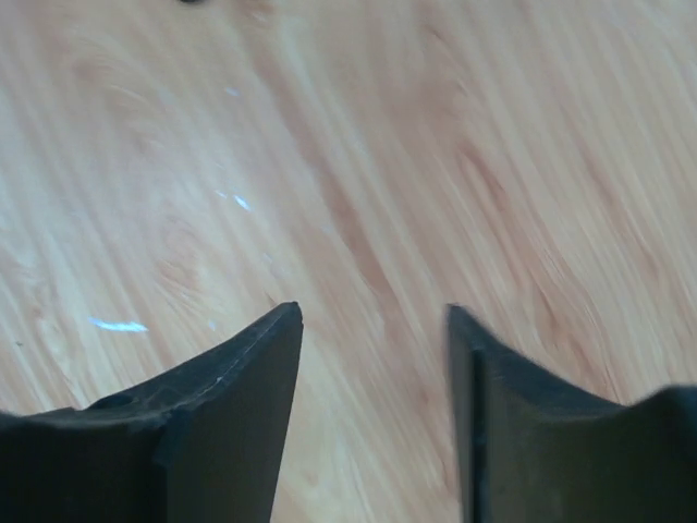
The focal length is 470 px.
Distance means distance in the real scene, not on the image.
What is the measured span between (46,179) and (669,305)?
0.427m

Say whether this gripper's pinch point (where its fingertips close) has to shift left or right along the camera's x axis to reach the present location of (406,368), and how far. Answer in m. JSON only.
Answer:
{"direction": "right", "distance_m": 0.033}

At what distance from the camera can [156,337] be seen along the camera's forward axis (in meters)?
0.299

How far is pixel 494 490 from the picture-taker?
75mm

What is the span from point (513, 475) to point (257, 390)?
56 millimetres

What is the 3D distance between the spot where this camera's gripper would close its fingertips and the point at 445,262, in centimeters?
17.4

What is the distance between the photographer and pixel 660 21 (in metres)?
0.322

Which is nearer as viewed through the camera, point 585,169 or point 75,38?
point 75,38

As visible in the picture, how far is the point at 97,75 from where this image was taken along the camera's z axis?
0.296m

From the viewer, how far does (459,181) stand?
12.29 inches

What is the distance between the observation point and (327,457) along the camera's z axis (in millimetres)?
308

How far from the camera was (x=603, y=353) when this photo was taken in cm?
32.1

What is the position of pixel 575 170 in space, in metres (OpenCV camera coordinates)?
(0.162, -0.065, 0.318)

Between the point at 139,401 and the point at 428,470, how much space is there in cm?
27.9

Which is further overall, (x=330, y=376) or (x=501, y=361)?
(x=330, y=376)

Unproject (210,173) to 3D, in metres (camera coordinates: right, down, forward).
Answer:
(-0.086, -0.055, 0.301)

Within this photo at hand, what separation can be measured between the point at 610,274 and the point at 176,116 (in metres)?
0.312

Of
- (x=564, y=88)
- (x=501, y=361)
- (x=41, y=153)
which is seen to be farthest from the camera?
(x=564, y=88)

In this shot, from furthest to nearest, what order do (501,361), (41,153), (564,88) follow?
(564,88) → (41,153) → (501,361)

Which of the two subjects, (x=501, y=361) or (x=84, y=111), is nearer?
(x=501, y=361)

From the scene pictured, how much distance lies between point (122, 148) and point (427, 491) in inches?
11.66

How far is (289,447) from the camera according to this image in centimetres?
30.6

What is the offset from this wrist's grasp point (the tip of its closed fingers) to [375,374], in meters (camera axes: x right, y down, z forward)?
(0.012, 0.057, 0.160)

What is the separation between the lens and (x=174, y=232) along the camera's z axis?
11.79 inches

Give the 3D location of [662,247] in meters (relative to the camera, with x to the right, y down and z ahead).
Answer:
(0.231, -0.010, 0.324)

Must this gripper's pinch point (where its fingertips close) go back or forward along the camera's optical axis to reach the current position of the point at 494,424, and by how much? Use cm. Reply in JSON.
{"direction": "back", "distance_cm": 7.6}

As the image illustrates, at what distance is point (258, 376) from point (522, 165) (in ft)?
0.891
